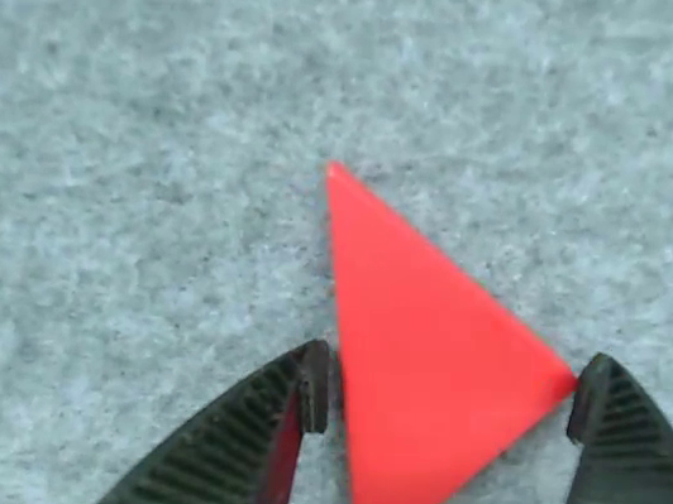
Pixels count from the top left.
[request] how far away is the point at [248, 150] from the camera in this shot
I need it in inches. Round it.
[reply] 4
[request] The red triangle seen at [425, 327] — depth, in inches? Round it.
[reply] 4
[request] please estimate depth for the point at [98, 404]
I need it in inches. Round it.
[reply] 5
